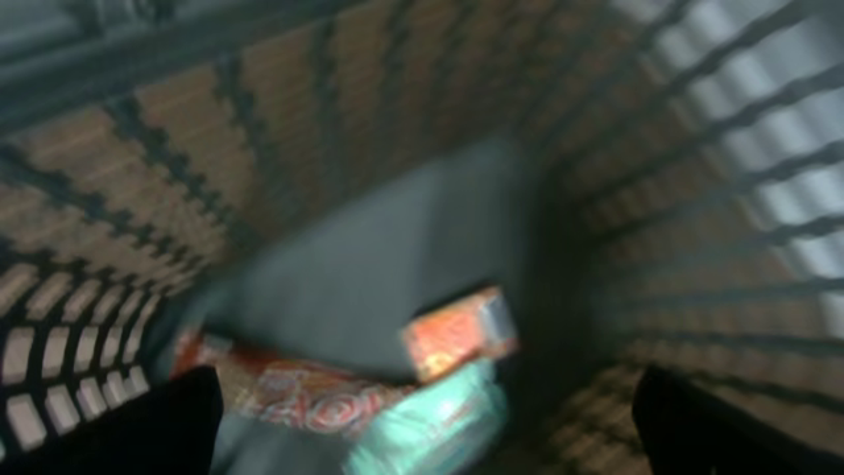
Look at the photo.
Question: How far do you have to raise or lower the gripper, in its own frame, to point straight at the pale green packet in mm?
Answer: 194 mm down.

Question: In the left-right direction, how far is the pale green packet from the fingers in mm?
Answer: 5 mm to the right.

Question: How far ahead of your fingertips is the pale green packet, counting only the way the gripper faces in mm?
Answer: 147 mm.

